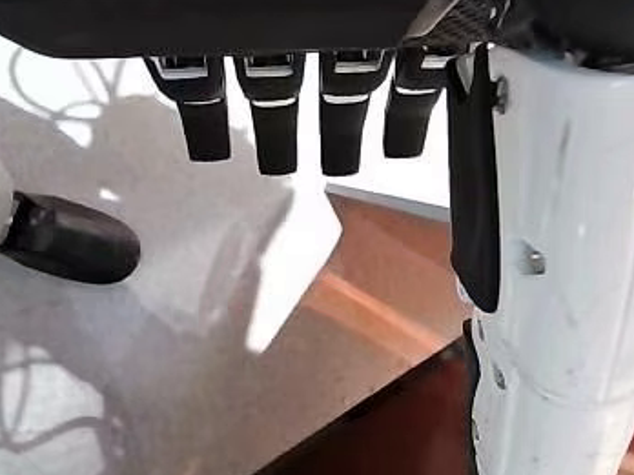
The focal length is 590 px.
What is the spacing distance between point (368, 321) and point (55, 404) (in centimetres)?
29.1

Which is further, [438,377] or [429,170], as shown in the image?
[429,170]

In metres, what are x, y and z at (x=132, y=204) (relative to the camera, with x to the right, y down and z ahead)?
(-0.163, -0.029, 0.512)

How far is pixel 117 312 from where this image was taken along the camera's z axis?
1.668 feet

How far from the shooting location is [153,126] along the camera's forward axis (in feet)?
1.700

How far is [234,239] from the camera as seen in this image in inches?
21.35

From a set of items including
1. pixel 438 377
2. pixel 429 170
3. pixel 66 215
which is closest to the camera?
pixel 438 377

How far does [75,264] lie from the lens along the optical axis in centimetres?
46.2

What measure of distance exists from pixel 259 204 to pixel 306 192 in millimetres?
49

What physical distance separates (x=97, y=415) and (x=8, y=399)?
0.236 ft

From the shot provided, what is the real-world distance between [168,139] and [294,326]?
210mm

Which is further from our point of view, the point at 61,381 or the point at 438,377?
the point at 61,381

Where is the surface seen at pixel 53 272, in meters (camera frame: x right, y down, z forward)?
(-0.210, 0.027, 0.465)

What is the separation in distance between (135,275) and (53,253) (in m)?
0.080

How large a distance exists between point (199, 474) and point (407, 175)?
1.134 feet

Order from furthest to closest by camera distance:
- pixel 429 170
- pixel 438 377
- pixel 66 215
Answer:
pixel 429 170 → pixel 66 215 → pixel 438 377

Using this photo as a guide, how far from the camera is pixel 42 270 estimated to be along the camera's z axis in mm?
468

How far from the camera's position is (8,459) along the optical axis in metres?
0.480

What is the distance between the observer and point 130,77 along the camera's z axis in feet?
1.676

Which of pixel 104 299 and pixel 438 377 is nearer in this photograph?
pixel 438 377

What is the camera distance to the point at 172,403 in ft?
1.719

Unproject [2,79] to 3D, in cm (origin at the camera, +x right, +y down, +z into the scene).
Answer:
(-26.2, -13.2, 47.8)

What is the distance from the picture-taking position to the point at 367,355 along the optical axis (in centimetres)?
58.6
